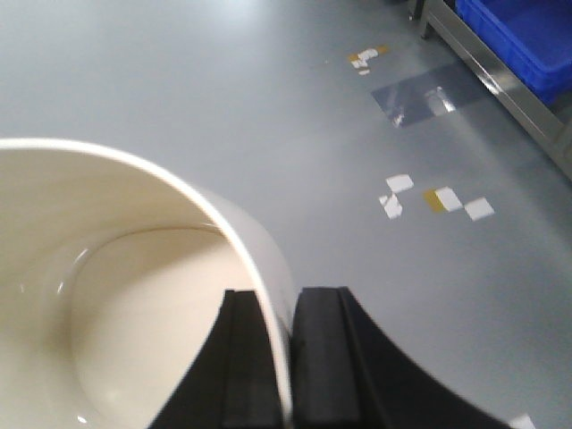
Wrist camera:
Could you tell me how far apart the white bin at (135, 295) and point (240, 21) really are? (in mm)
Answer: The distance separating the white bin at (135, 295) and point (240, 21) is roughly 1803 mm.
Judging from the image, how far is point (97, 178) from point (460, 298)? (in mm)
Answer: Measured point to point, point (97, 178) and point (460, 298) are 1042 mm apart.
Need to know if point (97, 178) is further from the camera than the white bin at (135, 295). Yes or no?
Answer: No.
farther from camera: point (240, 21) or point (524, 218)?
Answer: Of point (240, 21) and point (524, 218), the one with the larger depth is point (240, 21).
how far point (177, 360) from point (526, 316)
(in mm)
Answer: Point (526, 316) lies at a distance from point (177, 360) of about 1032 mm.
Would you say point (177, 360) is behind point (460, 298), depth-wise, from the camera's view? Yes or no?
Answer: No.
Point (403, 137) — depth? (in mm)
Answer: Seen from the camera, point (403, 137) lies at a depth of 1344 mm.
